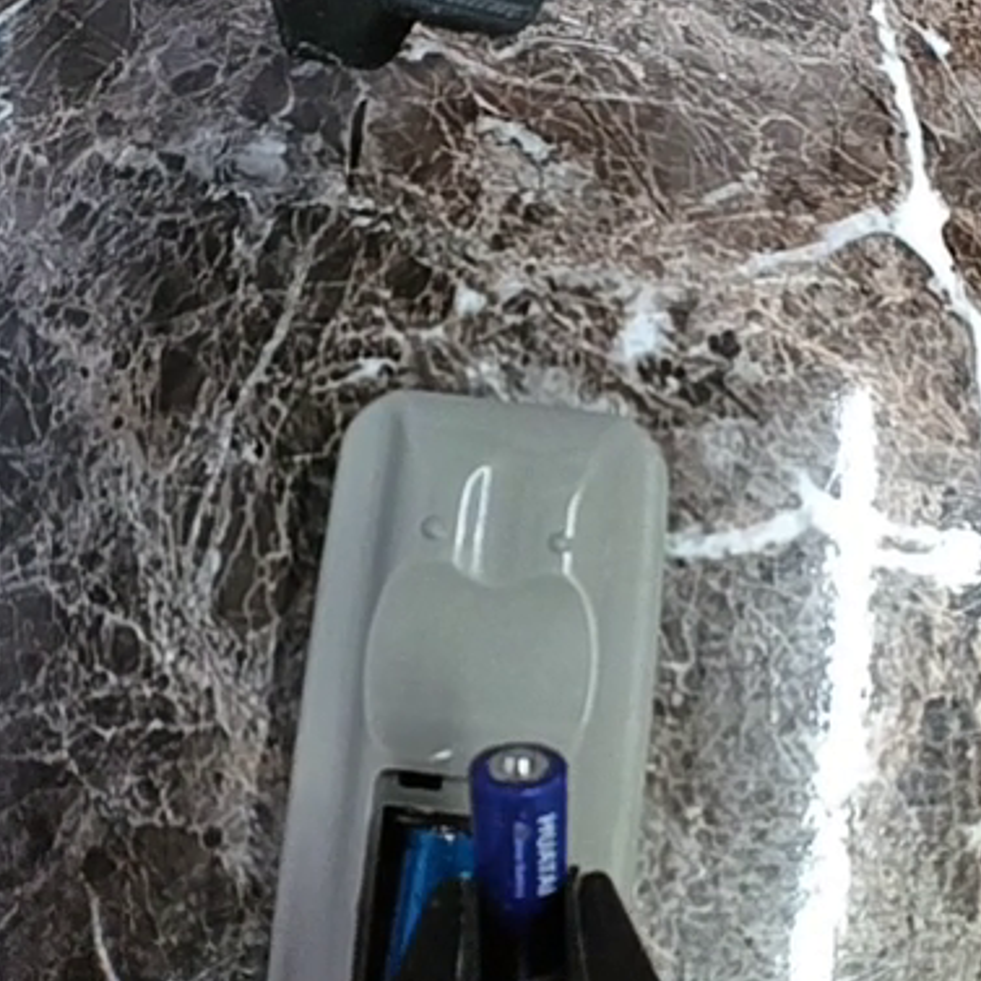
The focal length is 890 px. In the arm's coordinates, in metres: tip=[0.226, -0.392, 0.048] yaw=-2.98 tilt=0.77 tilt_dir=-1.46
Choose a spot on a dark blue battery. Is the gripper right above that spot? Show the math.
Dark blue battery: at (516, 784)
Spot straight below the gripper: (525, 911)
Offset right in the picture: about -0.001 m
Offset up in the picture: about 0.016 m
Picture right, in the arm's axes = (cos(yaw), sin(yaw)) = (cos(-2.98), sin(-2.98)) = (-0.987, -0.161)
Picture up, in the arm's axes = (-sin(yaw), cos(yaw)) = (0.161, -0.987)
Move = offset right * picture right + offset up * picture up = -0.001 * (-0.987, -0.161) + 0.016 * (0.161, -0.987) = (0.004, -0.016) m
New position = tip + move = (0.226, -0.392) + (0.004, -0.016) = (0.230, -0.408) m
Distance to move = sqrt(0.004^2 + (-0.016)^2) = 0.016 m
Lined up (within 0.02 m)? 0.016 < 0.02, so yes
